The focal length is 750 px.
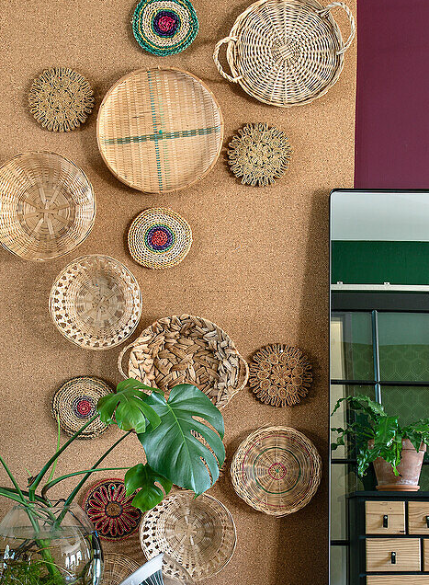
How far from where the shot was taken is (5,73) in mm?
2636

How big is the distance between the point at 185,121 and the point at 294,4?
533 millimetres

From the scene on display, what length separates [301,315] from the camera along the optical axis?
8.38 ft

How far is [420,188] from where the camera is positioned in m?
2.62

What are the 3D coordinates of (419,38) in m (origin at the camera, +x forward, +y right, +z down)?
(2.68, 0.70, -0.86)

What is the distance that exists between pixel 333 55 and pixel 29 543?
6.05 ft

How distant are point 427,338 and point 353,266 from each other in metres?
0.34

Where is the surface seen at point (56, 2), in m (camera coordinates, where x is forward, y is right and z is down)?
(2.66, -0.54, -0.97)

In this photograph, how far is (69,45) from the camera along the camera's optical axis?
2.64 m

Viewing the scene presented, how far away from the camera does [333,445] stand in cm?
244

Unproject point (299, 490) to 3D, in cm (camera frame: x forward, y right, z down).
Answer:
(244, 29, 66)

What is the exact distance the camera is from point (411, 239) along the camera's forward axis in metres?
2.53

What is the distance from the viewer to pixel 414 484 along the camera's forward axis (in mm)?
2384

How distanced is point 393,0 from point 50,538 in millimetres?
2102

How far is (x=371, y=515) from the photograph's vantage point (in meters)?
2.37

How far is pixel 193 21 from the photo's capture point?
8.58ft

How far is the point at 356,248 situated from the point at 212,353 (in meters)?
0.59

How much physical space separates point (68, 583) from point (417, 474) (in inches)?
45.6
